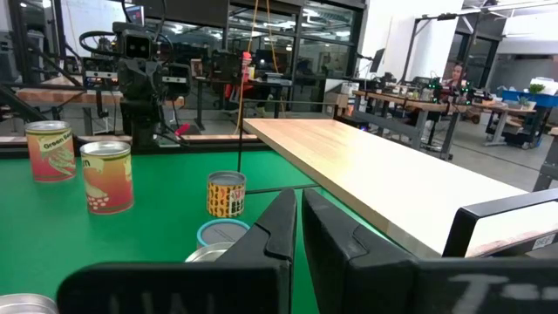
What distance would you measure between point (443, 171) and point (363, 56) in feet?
15.372

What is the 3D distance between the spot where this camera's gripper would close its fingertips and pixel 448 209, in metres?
0.195

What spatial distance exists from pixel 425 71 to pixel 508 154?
1785 millimetres

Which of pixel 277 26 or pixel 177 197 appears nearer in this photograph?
pixel 177 197

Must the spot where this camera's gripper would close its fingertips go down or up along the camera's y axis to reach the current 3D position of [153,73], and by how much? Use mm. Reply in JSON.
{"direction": "up", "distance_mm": 170}

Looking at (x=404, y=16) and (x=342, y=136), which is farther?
(x=404, y=16)

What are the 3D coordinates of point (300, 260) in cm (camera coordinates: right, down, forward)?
(3.3, 14.2, 38.3)

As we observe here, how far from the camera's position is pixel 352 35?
4.915 metres

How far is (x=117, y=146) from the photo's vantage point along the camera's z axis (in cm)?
44.1

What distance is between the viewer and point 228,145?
2.666 ft

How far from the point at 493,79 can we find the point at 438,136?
2519mm

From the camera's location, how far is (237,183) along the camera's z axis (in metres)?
0.455

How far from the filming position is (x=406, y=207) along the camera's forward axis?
9.47 inches

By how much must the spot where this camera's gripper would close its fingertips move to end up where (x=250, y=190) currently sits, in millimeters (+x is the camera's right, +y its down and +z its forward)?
(-60, 51, 456)

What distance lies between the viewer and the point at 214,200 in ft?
1.483

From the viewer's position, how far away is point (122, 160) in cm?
42.8

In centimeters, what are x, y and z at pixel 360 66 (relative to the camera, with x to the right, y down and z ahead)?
(141.7, -148.5, 471.1)

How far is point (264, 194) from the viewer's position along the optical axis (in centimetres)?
56.3

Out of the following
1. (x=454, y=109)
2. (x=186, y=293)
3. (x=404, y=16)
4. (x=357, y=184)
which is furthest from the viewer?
(x=404, y=16)

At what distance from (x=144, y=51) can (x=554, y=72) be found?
21.330 feet

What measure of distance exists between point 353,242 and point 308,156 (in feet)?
0.923

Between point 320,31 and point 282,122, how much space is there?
4680 millimetres

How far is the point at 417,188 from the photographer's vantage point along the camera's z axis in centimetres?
28.2

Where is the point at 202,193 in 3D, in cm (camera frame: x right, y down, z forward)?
(-13.7, 7.0, 53.3)

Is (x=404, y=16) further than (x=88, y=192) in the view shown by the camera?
Yes

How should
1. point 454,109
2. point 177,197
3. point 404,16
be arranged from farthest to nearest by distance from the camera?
1. point 404,16
2. point 454,109
3. point 177,197

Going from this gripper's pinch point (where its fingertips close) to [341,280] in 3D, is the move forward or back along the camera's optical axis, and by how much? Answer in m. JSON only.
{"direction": "back", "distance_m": 0.047}
